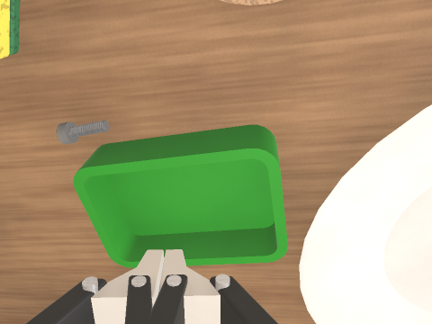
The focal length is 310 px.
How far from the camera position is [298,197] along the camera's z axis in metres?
0.18

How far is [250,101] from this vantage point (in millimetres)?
152

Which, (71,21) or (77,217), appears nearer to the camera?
(71,21)

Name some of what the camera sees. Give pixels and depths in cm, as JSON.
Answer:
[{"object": "bolt", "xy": [74, 132], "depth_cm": 16.0}, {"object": "tray", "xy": [188, 196], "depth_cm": 18.2}]

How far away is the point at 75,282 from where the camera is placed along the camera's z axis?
242 mm

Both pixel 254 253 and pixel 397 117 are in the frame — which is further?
pixel 254 253

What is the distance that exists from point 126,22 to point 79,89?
43 millimetres

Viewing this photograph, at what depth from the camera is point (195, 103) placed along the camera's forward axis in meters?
0.15

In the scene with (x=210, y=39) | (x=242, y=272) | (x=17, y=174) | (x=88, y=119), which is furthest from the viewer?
(x=242, y=272)

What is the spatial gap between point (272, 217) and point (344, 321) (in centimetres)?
9.0

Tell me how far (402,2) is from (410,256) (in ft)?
0.46

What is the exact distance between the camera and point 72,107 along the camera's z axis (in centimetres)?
16.3

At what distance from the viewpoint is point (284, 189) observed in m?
0.18

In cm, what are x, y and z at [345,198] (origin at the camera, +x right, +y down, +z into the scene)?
(6.2, 1.8, 15.2)

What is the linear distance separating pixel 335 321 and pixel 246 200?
0.341 feet

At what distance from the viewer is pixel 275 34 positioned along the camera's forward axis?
13.5cm

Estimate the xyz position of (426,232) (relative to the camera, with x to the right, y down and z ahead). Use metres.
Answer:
(0.117, 0.039, 0.177)

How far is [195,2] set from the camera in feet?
0.43
